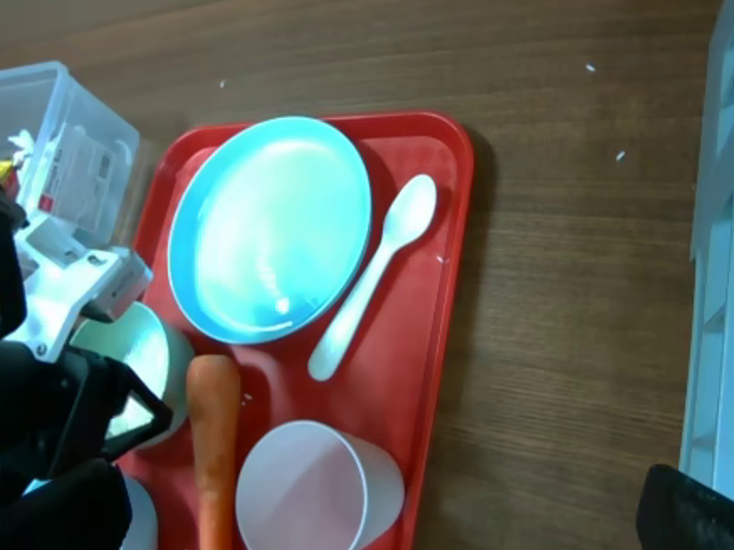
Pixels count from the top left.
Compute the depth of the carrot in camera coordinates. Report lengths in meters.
0.38
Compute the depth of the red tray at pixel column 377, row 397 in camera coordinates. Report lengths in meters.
0.36
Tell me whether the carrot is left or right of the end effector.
left
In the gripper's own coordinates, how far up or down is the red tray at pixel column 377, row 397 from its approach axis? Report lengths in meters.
down by 0.15
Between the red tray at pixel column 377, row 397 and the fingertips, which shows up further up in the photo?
the red tray at pixel column 377, row 397
